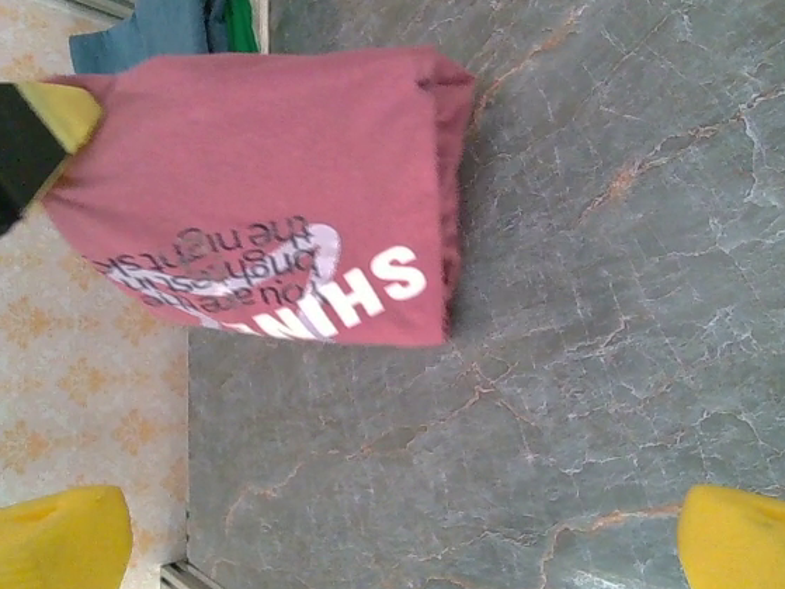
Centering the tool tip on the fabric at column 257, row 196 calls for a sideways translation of 77 mm left.
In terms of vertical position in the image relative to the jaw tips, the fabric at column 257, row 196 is further up.
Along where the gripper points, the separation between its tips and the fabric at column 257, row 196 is 218 mm.
